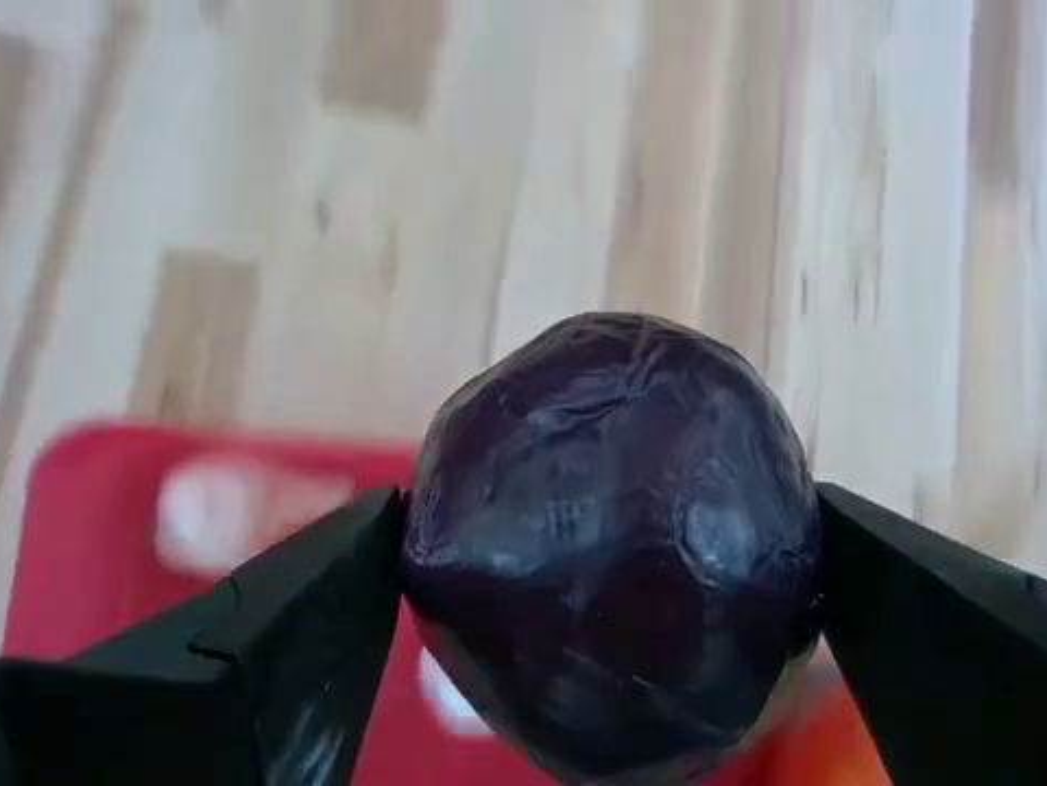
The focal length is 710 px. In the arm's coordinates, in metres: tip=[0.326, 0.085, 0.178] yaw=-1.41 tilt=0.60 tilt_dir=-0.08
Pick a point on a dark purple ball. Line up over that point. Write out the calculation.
Dark purple ball: at (609, 542)
Where the gripper would land: (605, 520)
Offset right in the picture ~ -0.006 m
Offset up in the picture ~ -0.004 m
Picture right, in the arm's axes = (cos(yaw), sin(yaw)) = (cos(-1.41), sin(-1.41)) = (0.160, -0.987)
Picture up, in the arm's axes = (-sin(yaw), cos(yaw)) = (0.987, 0.160)
Move = offset right * picture right + offset up * picture up = -0.006 * (0.160, -0.987) + (-0.004) * (0.987, 0.160) = (-0.005, 0.005) m
Goal = tip + move = (0.326, 0.085) + (-0.005, 0.005) = (0.321, 0.090) m
Distance to move = sqrt((-0.005)**2 + 0.005**2) = 0.007 m
Already lined up (within 0.02 m)? 0.007 < 0.02, so yes
